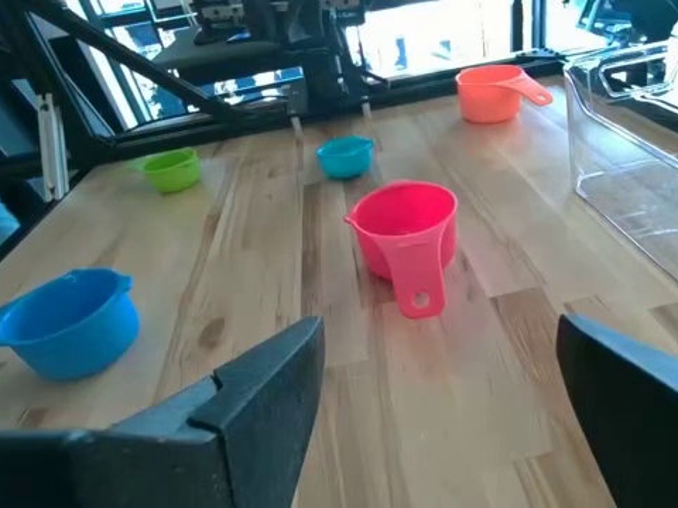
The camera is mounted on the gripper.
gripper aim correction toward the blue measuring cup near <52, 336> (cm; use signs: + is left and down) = [22.5, 8.8]
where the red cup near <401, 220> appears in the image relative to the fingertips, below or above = above
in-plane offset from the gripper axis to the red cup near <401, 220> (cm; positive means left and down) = [1.2, 5.0]
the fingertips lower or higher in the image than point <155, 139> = lower
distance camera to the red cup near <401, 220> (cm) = 37.8
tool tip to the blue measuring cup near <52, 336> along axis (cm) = 14.6
